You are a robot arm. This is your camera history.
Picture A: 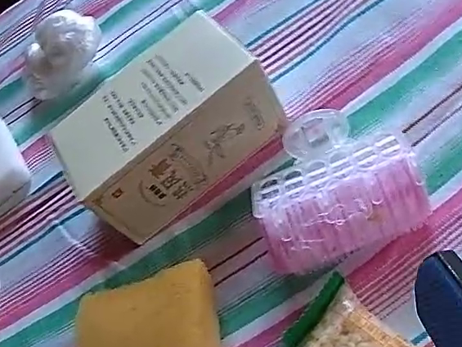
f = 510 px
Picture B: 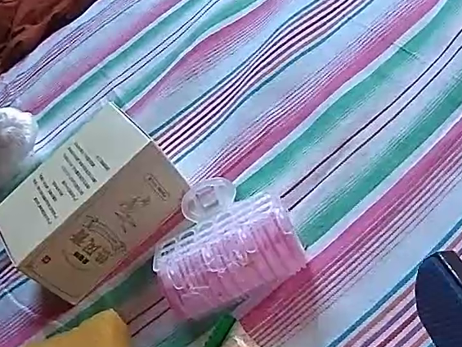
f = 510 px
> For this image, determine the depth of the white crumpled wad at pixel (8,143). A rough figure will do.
Approx. 340 mm
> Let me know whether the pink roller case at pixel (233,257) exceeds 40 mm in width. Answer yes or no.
Yes
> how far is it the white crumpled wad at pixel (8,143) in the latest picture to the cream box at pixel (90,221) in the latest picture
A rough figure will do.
Approx. 127 mm
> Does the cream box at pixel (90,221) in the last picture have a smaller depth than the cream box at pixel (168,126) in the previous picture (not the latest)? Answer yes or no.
No
